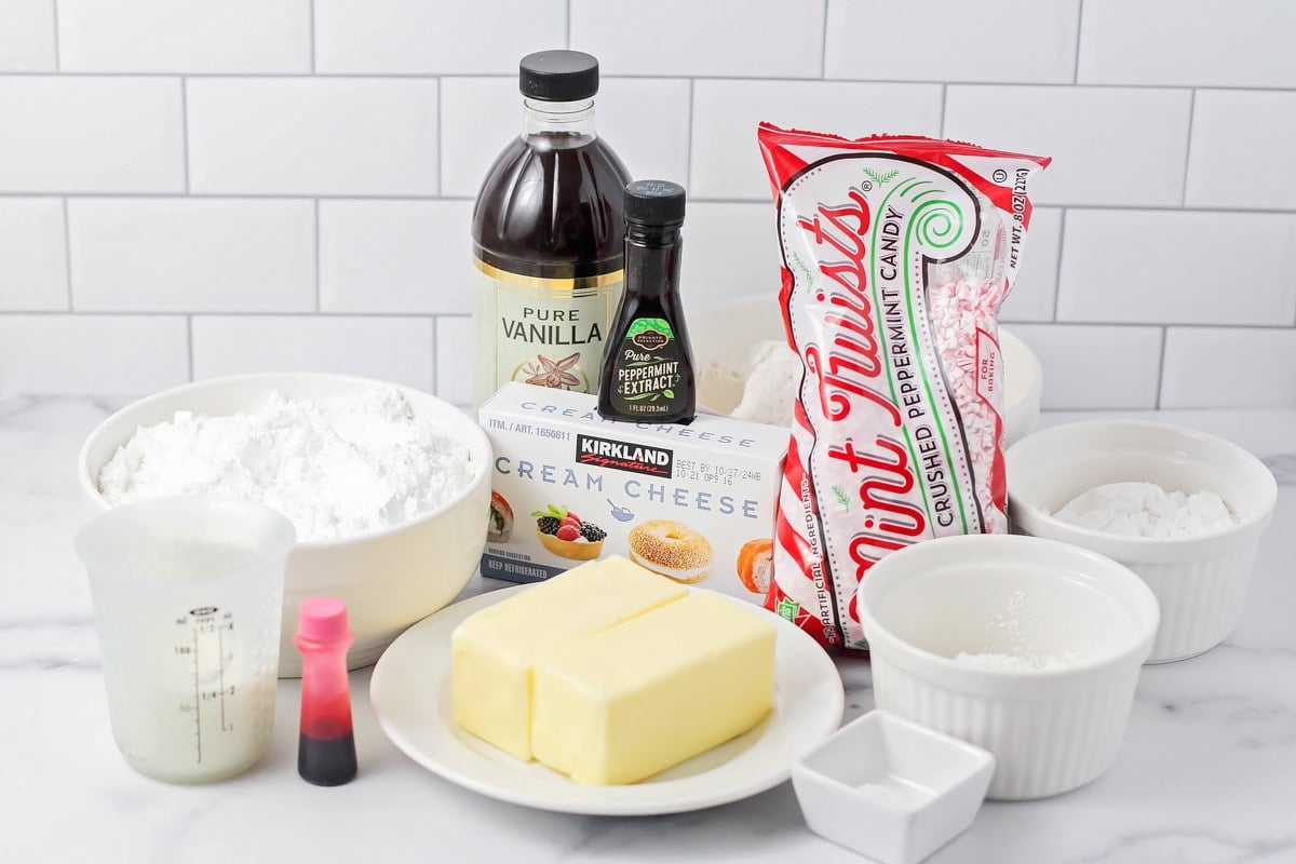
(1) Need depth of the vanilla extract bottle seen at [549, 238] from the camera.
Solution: Approx. 39.0 inches.
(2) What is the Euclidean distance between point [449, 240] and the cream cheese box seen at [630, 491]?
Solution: Approx. 8.4 inches.
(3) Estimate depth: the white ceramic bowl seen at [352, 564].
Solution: Approx. 35.8 inches.
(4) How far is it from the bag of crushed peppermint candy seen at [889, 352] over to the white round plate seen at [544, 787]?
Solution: Approx. 8.4 inches.
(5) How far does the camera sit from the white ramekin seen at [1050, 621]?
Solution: Approx. 36.5 inches.
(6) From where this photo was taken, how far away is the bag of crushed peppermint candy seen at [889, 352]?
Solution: Approx. 36.5 inches.
